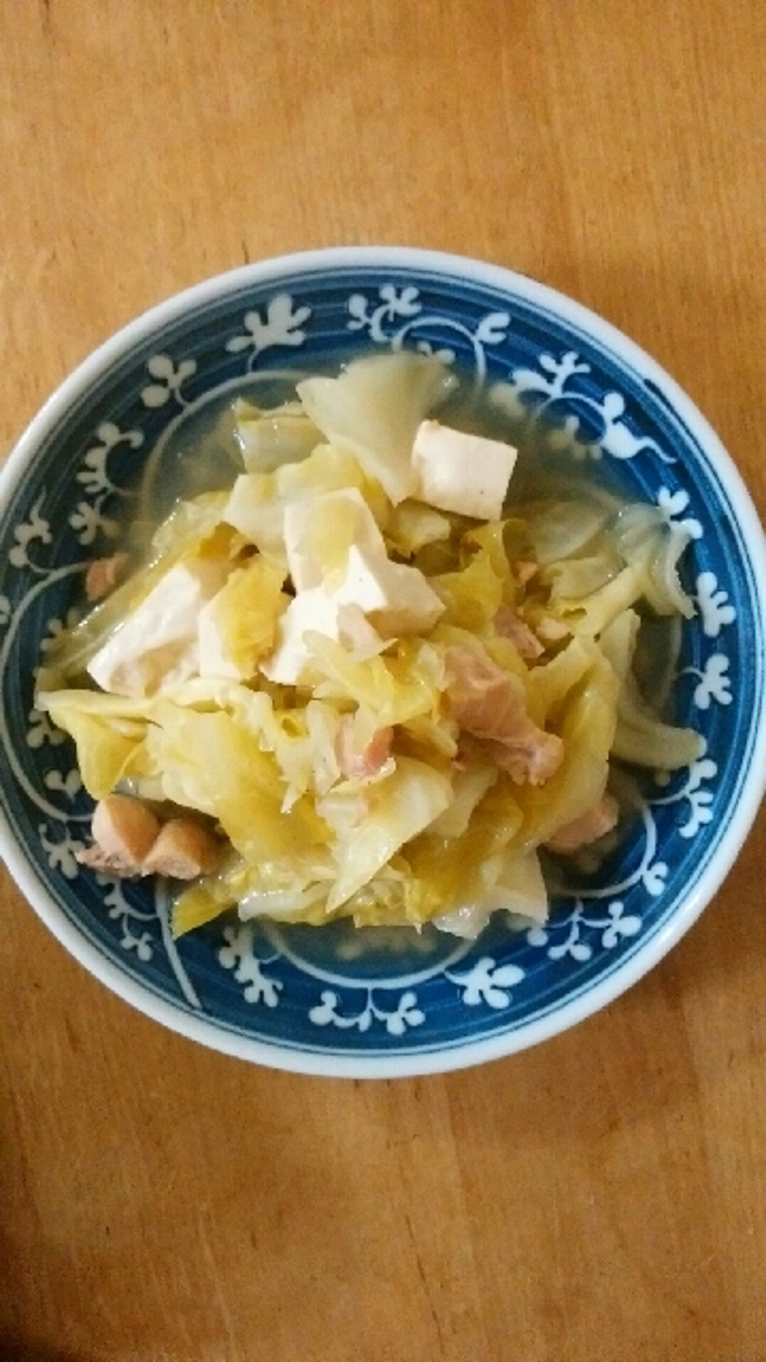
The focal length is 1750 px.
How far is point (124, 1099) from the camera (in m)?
0.442
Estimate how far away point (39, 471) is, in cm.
39.7
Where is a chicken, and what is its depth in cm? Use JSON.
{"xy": [147, 843], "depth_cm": 41.1}
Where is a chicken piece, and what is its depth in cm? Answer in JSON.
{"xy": [501, 718], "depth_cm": 38.5}
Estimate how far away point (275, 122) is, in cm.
42.1
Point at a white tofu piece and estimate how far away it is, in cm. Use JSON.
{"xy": [160, 633], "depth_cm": 40.6}
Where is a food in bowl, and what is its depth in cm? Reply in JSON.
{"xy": [369, 662], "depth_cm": 38.5}
